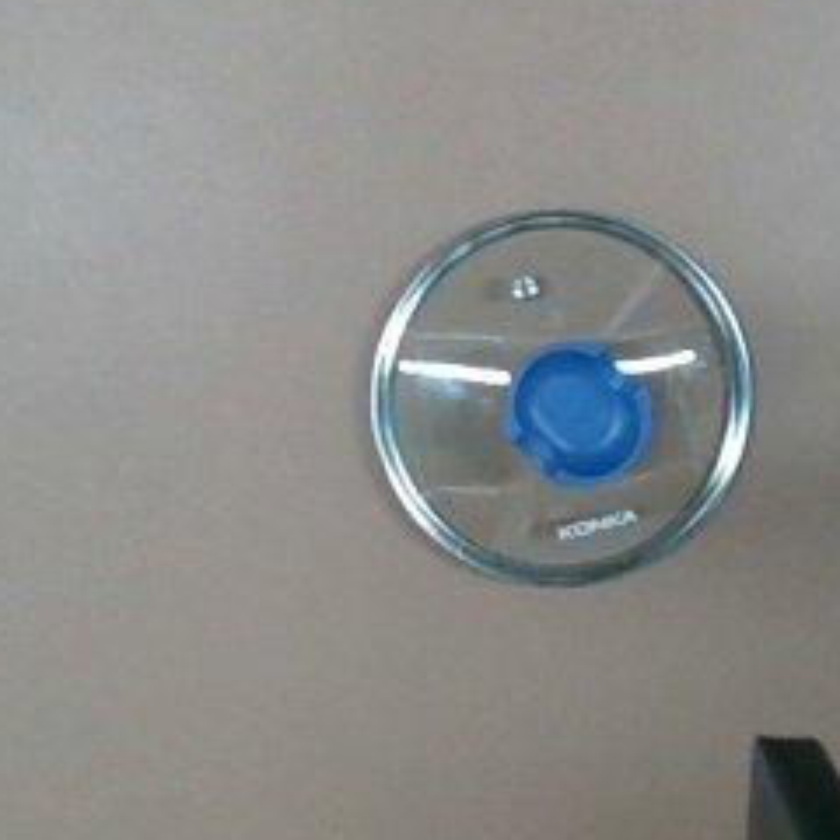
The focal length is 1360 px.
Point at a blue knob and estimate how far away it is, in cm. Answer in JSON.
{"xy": [579, 418], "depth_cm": 57.3}
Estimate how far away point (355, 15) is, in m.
0.615
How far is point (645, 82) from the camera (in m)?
0.623
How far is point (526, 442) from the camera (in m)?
0.578
